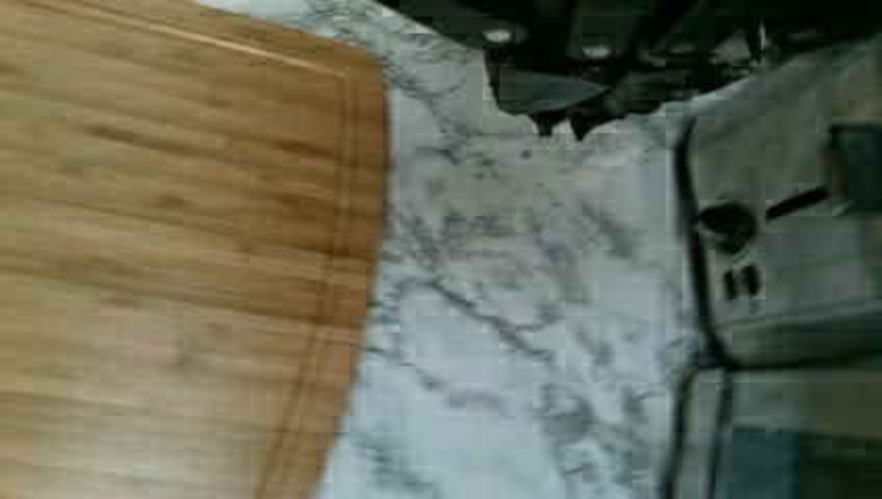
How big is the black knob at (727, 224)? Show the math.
Physical size ≈ 3.0 cm
Edge pixels: (711, 244), (744, 204)
Size in the image = √((744 − 711)² + (244 − 204)²) = 52 px
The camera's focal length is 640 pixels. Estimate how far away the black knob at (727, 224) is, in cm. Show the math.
Distance = focal length × physical size ÷ size in the image = 640 × 3.0 ÷ 52 = 36.9 cm
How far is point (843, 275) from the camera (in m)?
0.301
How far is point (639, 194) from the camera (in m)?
0.422
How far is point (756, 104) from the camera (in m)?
0.352
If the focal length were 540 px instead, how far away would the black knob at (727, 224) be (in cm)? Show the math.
Distance = focal length × physical size ÷ size in the image = 540 × 3.0 ÷ 52 = 31.2 cm
